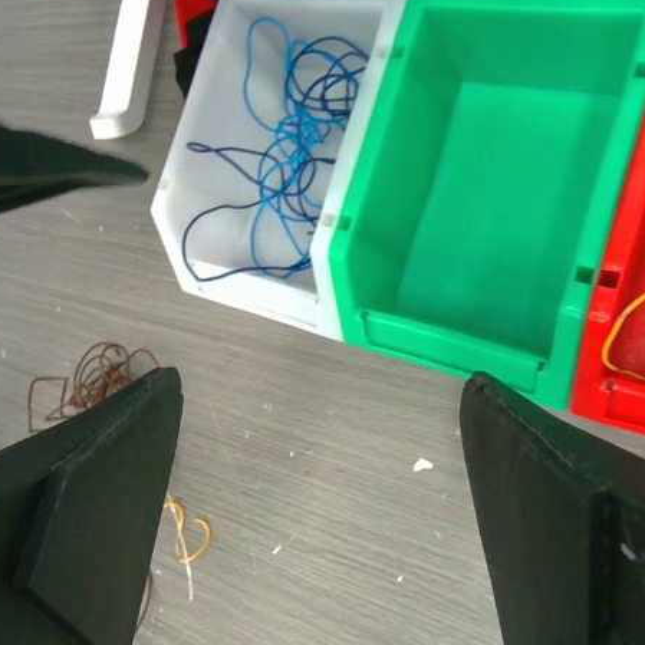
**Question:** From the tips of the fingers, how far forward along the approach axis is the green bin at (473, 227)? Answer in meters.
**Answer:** 0.179 m.

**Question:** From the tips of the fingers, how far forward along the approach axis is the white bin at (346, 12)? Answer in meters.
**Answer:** 0.250 m.

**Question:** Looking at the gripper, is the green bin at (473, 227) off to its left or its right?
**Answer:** Right.

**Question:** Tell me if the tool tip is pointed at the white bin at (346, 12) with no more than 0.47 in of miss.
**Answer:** No.

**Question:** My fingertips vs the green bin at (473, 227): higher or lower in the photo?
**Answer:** Lower.

